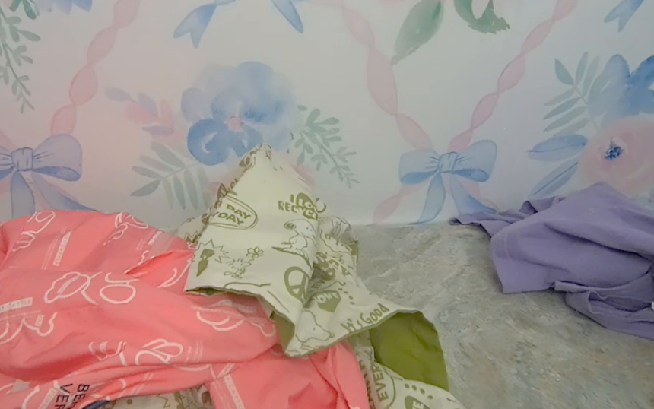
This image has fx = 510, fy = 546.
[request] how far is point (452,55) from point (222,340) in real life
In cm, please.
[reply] about 46.9 cm
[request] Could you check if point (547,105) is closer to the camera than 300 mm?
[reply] no
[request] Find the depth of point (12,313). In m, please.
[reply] about 0.362 m
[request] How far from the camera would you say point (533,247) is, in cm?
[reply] about 62.5 cm
